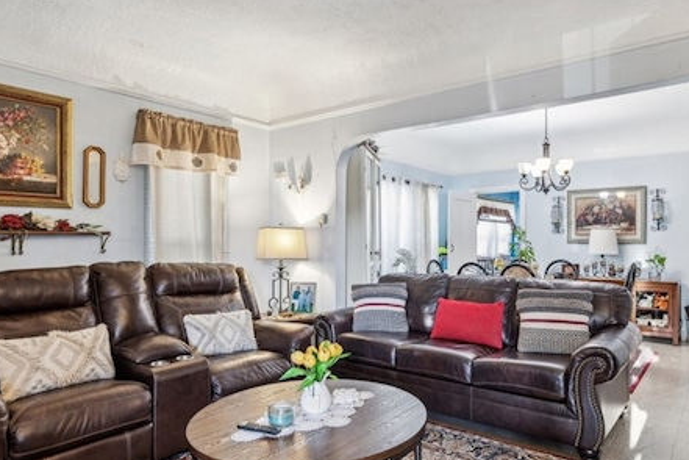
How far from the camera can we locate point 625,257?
6219mm

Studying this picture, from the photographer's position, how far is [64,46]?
3639mm

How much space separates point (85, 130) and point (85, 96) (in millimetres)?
250

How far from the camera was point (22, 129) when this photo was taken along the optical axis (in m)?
3.48

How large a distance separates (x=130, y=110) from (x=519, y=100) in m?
3.01

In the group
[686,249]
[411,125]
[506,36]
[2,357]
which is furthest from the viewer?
[686,249]

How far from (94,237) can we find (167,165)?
2.61 feet

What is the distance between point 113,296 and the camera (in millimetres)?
3317

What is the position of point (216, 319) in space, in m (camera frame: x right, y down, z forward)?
(-0.90, 0.65, 3.56)

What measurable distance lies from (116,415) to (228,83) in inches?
123

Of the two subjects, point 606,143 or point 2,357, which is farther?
point 606,143

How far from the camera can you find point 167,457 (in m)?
2.81

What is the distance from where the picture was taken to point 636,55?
288 centimetres

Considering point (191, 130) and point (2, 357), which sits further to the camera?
point (191, 130)

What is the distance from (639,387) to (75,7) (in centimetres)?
516

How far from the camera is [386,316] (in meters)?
3.95

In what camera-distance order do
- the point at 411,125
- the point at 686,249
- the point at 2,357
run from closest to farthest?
1. the point at 2,357
2. the point at 411,125
3. the point at 686,249

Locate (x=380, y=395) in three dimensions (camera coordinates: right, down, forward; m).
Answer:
(0.19, 0.84, 2.40)

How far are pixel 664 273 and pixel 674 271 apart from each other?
0.36 ft

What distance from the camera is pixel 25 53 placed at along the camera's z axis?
11.5 ft

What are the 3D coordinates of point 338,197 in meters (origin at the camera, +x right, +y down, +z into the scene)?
(-0.04, -0.29, 4.54)

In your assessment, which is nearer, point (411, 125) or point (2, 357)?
point (2, 357)

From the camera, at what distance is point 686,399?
139 inches
